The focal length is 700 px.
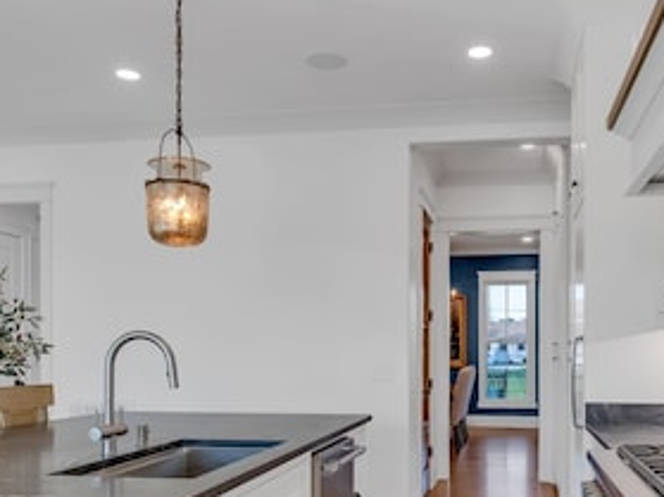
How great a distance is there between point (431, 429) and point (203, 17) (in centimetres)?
366

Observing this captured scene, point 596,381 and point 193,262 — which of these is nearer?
point 596,381

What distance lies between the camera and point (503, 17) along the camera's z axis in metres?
3.51

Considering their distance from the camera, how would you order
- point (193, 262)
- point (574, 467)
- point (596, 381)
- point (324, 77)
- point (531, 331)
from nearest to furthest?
point (596, 381), point (574, 467), point (324, 77), point (193, 262), point (531, 331)

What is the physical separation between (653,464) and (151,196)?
7.37 ft

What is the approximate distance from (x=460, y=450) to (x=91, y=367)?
4.31 m

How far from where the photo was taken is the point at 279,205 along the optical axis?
5.14 meters

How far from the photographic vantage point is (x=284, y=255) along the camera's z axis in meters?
5.08

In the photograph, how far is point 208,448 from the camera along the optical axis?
2564 millimetres

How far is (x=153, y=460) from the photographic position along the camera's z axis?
2.35 metres

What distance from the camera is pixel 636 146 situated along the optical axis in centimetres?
186

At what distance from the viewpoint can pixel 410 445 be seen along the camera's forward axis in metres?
4.63

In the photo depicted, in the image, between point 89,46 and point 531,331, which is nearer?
point 89,46

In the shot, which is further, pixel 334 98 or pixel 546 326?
pixel 546 326

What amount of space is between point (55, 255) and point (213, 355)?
1.46 meters

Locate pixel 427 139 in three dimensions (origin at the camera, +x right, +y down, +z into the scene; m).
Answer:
(0.67, -0.73, 4.88)

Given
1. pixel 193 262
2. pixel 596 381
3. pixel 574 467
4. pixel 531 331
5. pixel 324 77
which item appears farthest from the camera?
pixel 531 331

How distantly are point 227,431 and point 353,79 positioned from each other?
7.94ft

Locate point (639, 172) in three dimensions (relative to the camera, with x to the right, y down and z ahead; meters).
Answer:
(0.82, -0.20, 1.82)

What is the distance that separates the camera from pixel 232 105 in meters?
4.84

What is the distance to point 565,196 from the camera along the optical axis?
4.93m

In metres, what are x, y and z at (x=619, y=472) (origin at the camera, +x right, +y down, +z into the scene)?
(0.79, 0.61, 1.76)

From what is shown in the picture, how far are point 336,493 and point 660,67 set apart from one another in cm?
196
